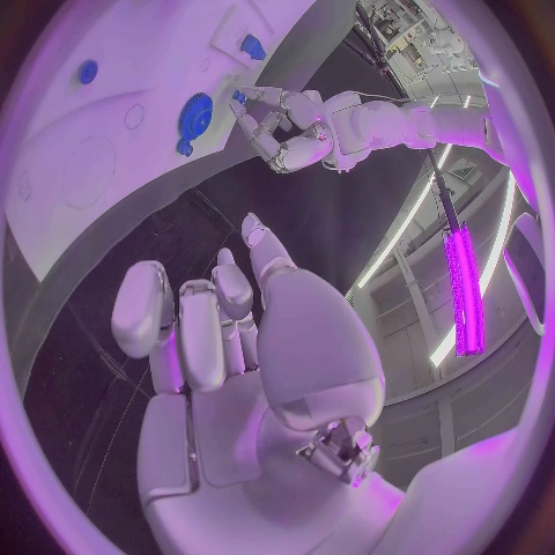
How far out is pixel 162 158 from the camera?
166mm

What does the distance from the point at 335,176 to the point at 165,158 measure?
846mm

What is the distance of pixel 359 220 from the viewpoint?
900mm

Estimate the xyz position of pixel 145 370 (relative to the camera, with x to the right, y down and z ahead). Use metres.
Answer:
(-0.501, 0.297, 0.451)

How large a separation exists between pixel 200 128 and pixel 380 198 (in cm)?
106.0

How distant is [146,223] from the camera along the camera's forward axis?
0.510 meters

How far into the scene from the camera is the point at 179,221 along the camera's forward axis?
2.068ft

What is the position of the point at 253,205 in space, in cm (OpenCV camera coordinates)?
(-10.3, -32.2, 83.8)

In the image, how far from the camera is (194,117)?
153 mm

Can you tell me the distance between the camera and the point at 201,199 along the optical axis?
72.1 cm

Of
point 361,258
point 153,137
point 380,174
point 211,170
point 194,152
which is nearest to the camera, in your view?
point 153,137

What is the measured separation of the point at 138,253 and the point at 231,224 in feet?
1.664

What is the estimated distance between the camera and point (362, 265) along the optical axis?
108.1 centimetres

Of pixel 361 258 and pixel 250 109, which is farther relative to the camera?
pixel 361 258

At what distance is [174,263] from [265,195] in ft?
1.776

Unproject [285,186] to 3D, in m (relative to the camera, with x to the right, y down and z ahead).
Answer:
(0.071, -0.393, 0.794)

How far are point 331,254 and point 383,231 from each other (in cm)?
42.8

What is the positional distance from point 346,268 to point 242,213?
0.809 m

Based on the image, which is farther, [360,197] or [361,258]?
[361,258]

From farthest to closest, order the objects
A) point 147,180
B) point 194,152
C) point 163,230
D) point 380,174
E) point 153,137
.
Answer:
1. point 380,174
2. point 163,230
3. point 194,152
4. point 147,180
5. point 153,137

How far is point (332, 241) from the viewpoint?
3.207 ft

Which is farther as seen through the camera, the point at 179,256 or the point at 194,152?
the point at 179,256

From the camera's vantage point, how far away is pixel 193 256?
676 millimetres
